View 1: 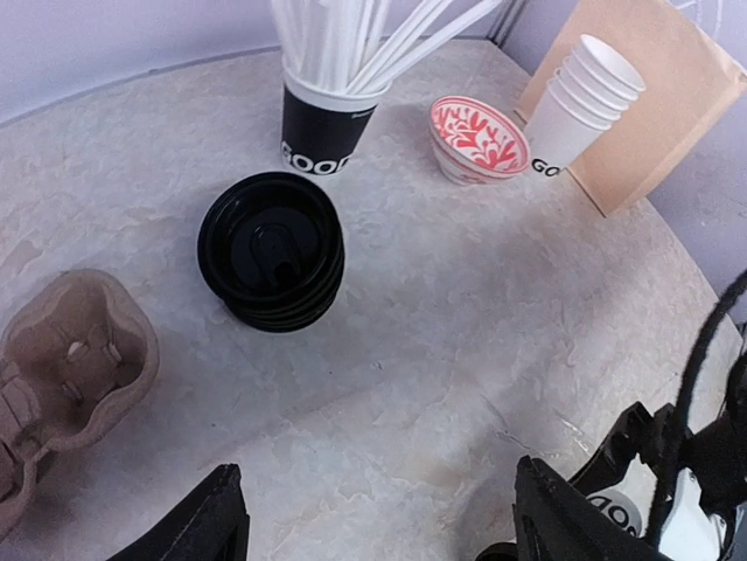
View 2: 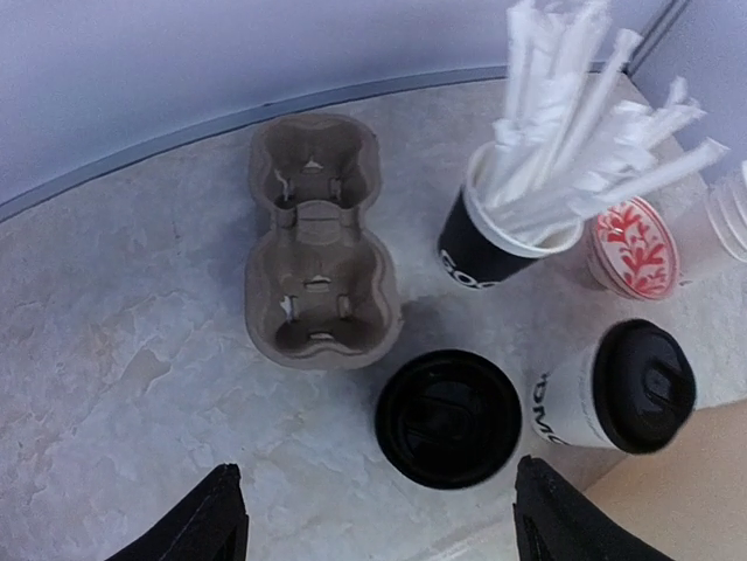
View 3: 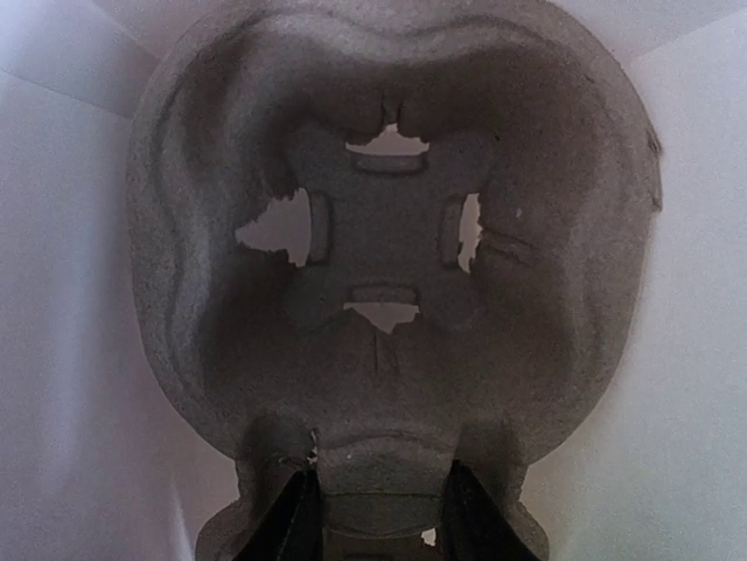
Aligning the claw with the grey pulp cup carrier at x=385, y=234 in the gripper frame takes 0.2 cm to the right and 5.1 cm up.
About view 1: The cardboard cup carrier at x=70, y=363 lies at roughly 22.8 cm from the camera.
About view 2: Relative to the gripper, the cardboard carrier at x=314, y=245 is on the left.
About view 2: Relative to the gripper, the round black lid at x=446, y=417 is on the right.
